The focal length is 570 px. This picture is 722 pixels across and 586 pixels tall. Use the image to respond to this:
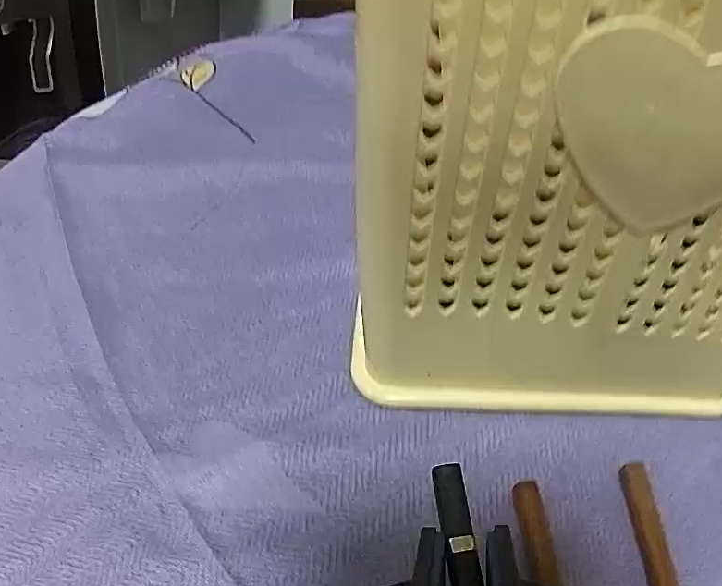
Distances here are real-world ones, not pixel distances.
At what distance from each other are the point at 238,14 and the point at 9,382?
0.742m

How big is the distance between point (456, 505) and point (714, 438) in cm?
9.6

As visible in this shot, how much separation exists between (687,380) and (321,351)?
4.63 inches

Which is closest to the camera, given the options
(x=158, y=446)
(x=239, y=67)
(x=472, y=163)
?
(x=472, y=163)

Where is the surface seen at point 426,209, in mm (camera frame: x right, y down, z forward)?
(14, -18, 123)

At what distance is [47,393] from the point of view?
0.171 metres

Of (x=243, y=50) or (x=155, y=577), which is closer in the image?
(x=155, y=577)

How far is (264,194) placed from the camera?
0.826ft

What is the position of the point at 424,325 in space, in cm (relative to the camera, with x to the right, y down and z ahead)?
(1.7, 0.9, 14.8)

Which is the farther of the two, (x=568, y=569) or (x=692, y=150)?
(x=568, y=569)

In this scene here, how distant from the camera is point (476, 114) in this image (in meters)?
0.106

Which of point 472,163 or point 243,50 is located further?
point 243,50

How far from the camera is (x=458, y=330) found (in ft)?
0.487

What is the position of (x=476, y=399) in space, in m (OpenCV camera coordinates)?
(0.034, 0.031, 0.163)

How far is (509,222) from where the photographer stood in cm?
12.3

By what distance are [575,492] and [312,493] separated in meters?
0.073

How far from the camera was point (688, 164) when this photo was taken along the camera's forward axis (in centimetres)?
10.5

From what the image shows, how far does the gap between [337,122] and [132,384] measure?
187 millimetres

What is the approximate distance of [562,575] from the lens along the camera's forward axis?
0.124 metres

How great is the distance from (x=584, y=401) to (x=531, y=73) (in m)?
0.105

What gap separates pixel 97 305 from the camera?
201 mm

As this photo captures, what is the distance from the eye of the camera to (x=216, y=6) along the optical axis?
0.752 metres

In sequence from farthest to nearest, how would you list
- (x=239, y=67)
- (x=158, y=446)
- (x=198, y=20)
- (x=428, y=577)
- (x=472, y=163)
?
1. (x=198, y=20)
2. (x=239, y=67)
3. (x=158, y=446)
4. (x=472, y=163)
5. (x=428, y=577)
